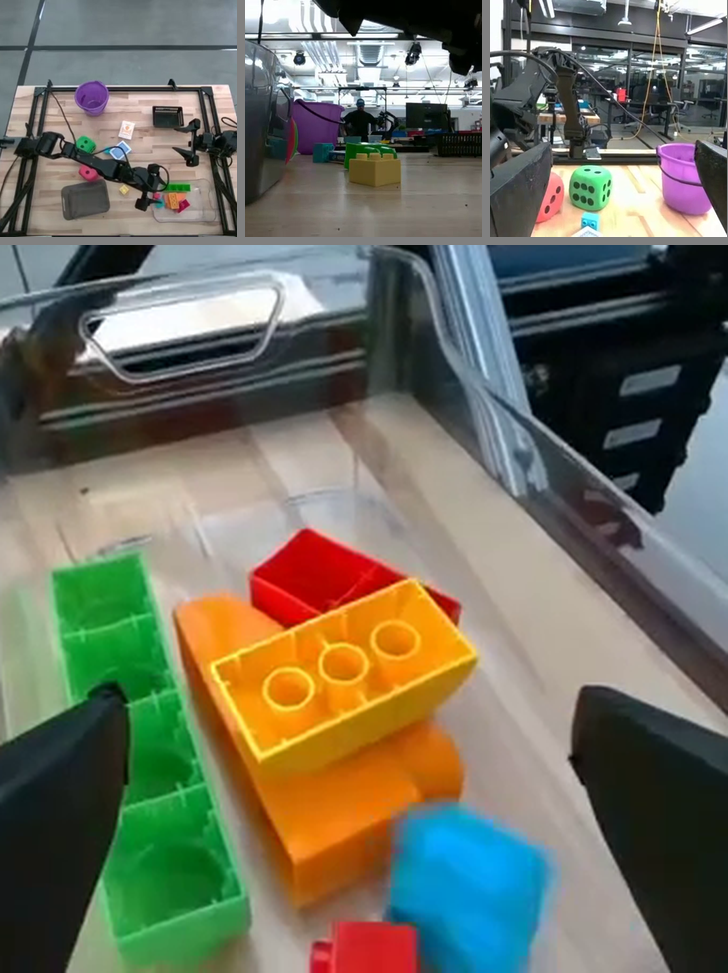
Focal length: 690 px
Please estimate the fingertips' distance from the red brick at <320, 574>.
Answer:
That's about 12.4 cm.
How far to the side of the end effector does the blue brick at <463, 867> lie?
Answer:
Close to 2.8 cm to the right.
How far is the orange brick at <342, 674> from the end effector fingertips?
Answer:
The orange brick at <342, 674> is 7.3 cm away.
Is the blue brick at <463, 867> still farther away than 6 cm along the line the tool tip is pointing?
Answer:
No.
